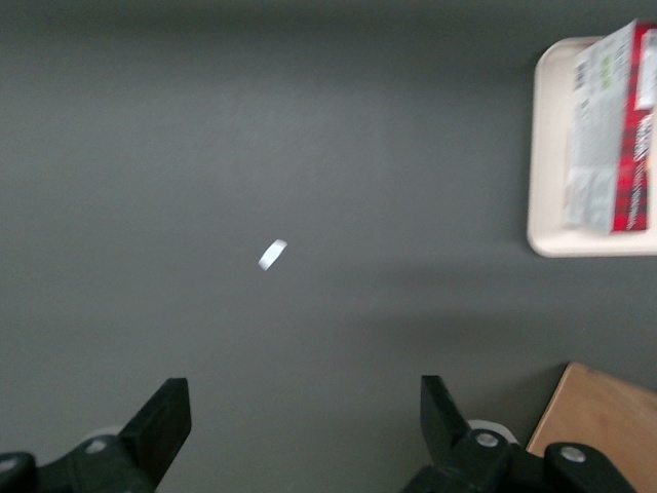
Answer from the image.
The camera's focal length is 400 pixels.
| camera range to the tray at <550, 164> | 51.5 centimetres |
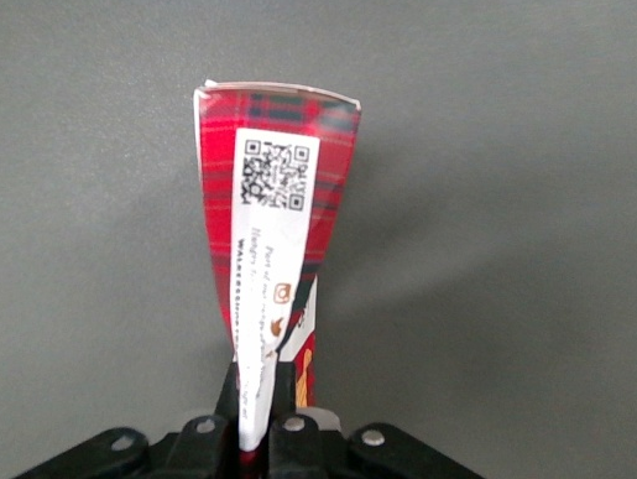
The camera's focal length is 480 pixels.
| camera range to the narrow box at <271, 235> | 11.6 centimetres |
